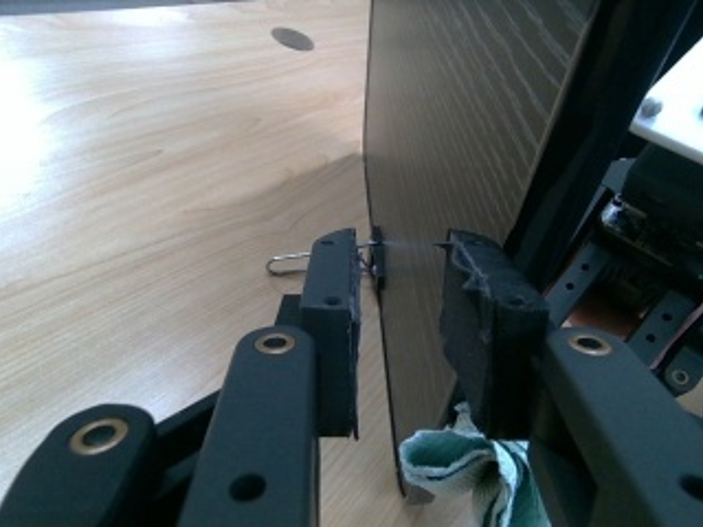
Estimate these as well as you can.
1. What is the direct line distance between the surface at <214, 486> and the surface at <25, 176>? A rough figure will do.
~30 centimeters
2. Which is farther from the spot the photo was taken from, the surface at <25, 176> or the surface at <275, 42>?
the surface at <275, 42>
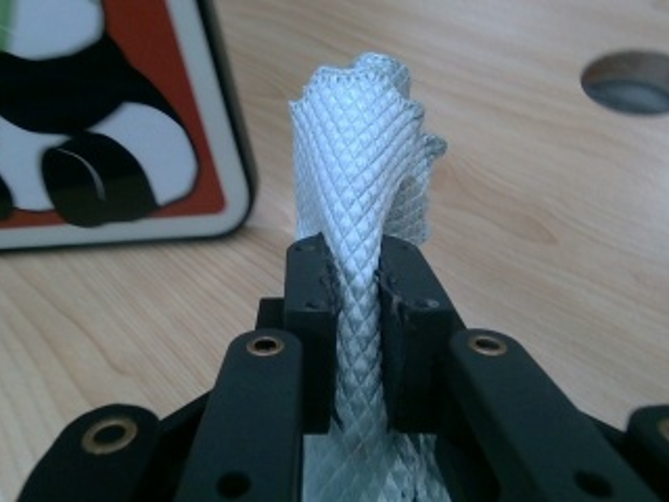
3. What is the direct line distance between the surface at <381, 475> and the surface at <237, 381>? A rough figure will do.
~4 centimeters
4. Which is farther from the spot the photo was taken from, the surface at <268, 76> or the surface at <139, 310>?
the surface at <268, 76>
